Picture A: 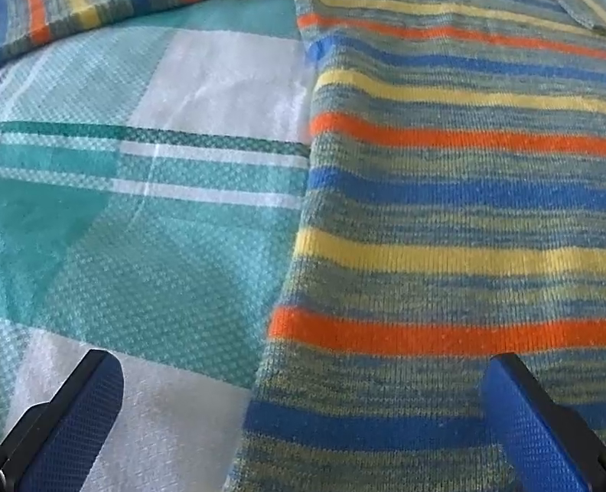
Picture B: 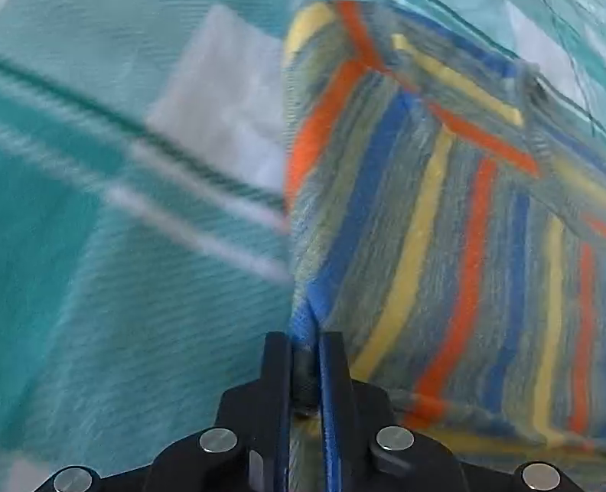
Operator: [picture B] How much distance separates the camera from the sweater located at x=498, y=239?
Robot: 18.3 cm
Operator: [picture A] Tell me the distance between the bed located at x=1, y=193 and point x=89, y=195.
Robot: 4.2 cm
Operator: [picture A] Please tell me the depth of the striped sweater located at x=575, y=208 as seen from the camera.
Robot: 14.9 cm
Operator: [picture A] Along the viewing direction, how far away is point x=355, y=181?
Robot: 15.5 cm
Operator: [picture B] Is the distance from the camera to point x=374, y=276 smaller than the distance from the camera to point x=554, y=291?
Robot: yes
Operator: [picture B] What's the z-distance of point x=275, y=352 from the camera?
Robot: 11.0 cm
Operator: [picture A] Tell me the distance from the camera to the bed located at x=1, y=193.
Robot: 16.0 cm
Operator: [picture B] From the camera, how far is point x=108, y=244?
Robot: 11.4 cm
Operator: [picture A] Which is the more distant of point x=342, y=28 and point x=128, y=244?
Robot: point x=342, y=28
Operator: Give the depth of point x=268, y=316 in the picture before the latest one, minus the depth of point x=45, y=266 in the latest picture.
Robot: 3.1 cm
